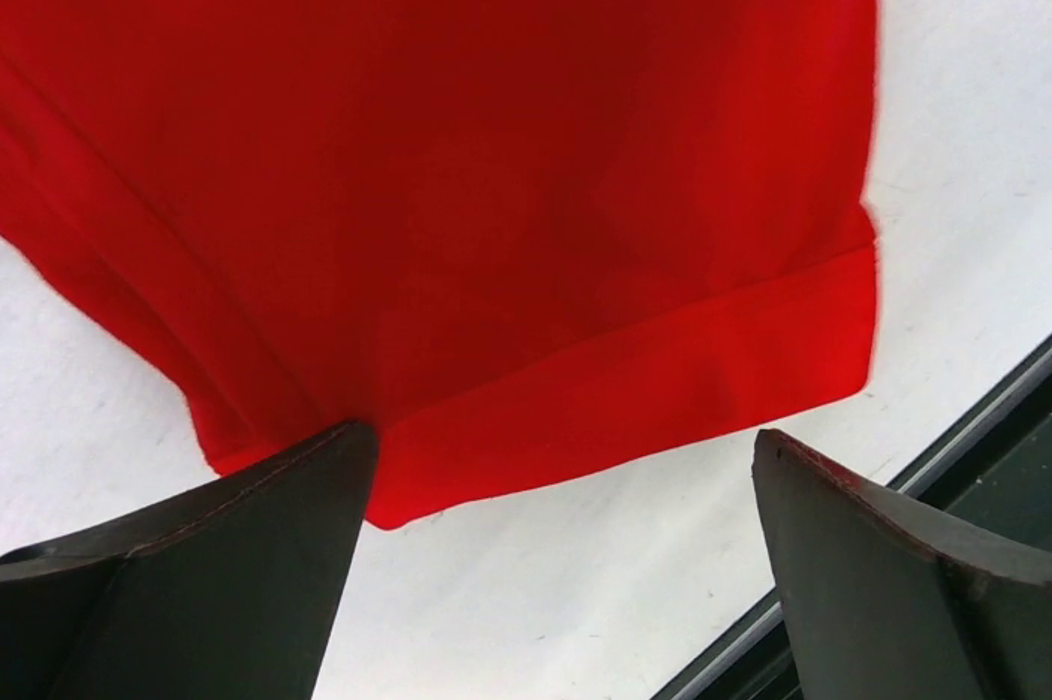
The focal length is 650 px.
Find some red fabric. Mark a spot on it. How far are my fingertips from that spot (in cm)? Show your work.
Where the fingertips would meet: at (560, 441), depth ≈ 14.9 cm
Red fabric: at (473, 223), depth ≈ 14.8 cm
Forward = object depth − fingertip depth = 14.8 − 14.9 = -0.1 cm
Right of the fingertips ≈ -2.0 cm
Down from the fingertips ≈ -5.0 cm
Distance = √(forward² + right² + down²) = √((-0.1)² + (-2.0)² + (-5.0)²) = 5.4 cm
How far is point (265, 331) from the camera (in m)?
0.15
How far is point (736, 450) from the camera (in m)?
0.21
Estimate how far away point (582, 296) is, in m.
0.16
